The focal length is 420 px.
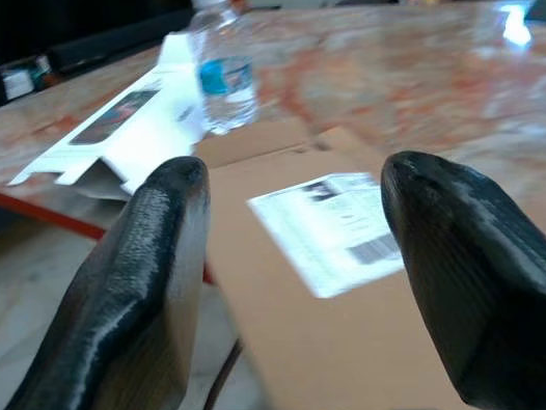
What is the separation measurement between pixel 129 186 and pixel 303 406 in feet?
0.693

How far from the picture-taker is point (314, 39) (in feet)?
2.388

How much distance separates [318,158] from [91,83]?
0.511 meters

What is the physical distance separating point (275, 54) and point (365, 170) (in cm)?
42.4

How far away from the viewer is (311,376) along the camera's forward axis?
172 mm

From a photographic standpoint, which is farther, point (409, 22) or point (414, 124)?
point (409, 22)

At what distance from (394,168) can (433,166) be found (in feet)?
0.034

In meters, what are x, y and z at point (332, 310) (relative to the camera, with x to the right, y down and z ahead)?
(0.027, 0.049, 0.200)

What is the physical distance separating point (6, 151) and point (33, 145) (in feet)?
0.101

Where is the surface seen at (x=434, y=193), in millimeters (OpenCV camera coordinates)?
(28, -2, 75)

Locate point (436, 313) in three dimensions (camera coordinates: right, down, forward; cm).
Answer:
(2.9, 2.0, 7.8)

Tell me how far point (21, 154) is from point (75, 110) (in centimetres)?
13.3

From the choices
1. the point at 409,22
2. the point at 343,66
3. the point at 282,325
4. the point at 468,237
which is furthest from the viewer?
the point at 409,22

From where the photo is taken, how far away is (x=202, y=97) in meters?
0.407

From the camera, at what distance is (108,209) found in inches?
12.79

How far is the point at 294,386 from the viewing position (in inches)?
6.63

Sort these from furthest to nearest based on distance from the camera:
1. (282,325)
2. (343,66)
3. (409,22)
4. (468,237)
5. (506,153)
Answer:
1. (409,22)
2. (343,66)
3. (506,153)
4. (282,325)
5. (468,237)

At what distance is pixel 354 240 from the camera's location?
24.2 cm

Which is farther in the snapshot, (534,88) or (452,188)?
(534,88)

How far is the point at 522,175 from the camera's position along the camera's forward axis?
304 millimetres

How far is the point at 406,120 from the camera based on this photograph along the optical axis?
0.402m

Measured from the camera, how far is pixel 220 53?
379 mm

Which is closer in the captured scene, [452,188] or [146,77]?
[452,188]
